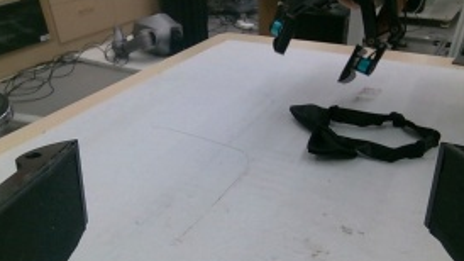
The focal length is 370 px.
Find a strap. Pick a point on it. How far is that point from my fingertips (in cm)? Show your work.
Where the fingertips would meet: at (252, 157), depth ≈ 11.2 cm
Strap: at (334, 146), depth ≈ 33.4 cm
Forward = object depth - fingertip depth = 33.4 - 11.2 = 22.2 cm
Right of the fingertips ≈ 9.6 cm
Down from the fingertips ≈ 0.4 cm
Straight-line distance = √(forward² + right² + down²) = √(22.2² + 9.6² + 0.4²) = 24.2 cm
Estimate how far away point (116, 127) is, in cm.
41.6
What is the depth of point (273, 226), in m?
0.270
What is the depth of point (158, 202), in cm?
30.2
